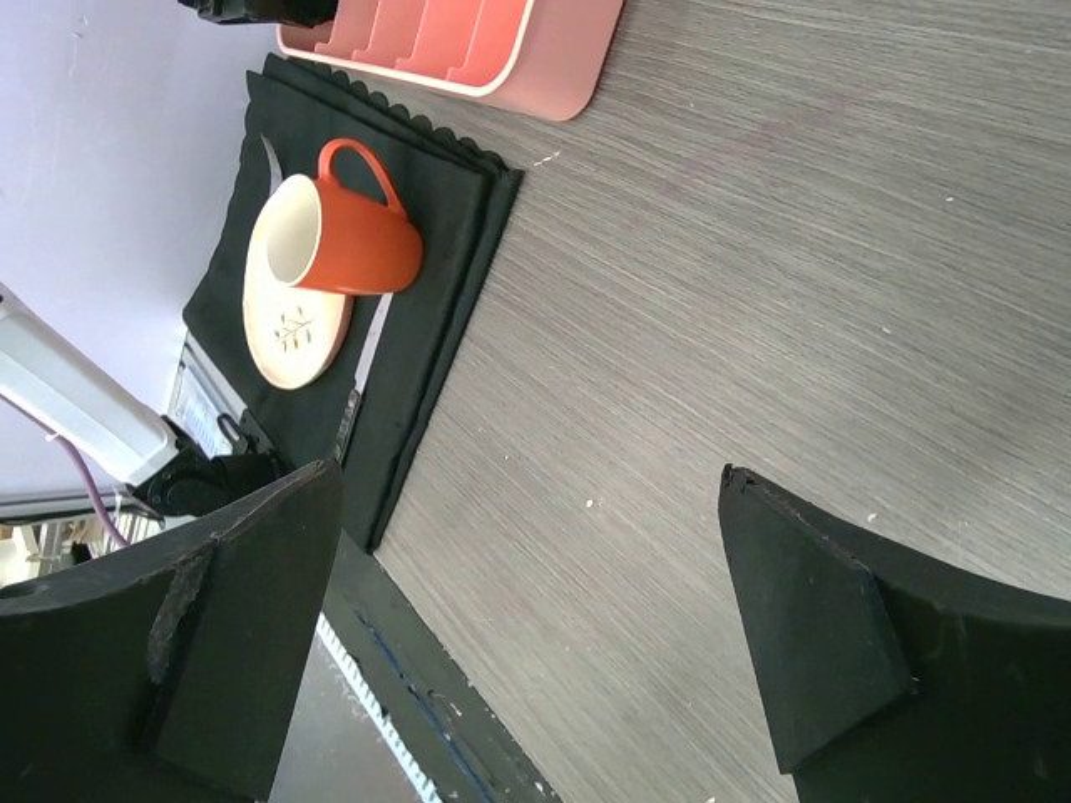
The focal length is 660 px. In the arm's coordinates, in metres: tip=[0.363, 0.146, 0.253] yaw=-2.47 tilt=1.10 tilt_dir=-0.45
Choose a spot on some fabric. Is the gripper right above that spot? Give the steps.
Fabric: at (456, 188)
Where the gripper would land: (837, 457)
Gap right in the picture ≈ -0.262 m
Gap up in the picture ≈ 0.197 m
Picture right, in the arm's axes = (cos(yaw), sin(yaw)) = (cos(-2.47), sin(-2.47)) = (-0.783, -0.622)
Picture up, in the arm's axes = (-sin(yaw), cos(yaw)) = (0.622, -0.783)
Move = gap right × picture right + gap up × picture up = -0.262 × (-0.783, -0.622) + 0.197 × (0.622, -0.783) = (0.328, 0.009) m
New position = tip + move = (0.363, 0.146) + (0.328, 0.009) = (0.691, 0.155) m
Length of the move = √(0.328² + 0.009²) = 0.328 m
Lined up (within 0.02 m)? 0.328 ≥ 0.02, so no
